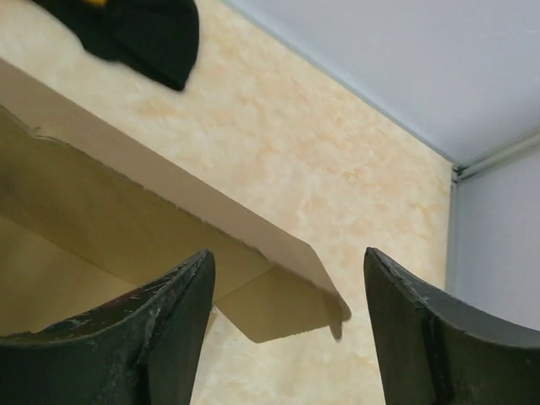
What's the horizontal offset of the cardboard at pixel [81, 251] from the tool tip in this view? About 20.4cm left, I think.
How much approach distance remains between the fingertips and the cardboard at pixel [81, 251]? Roughly 11.0cm ahead of the tips.
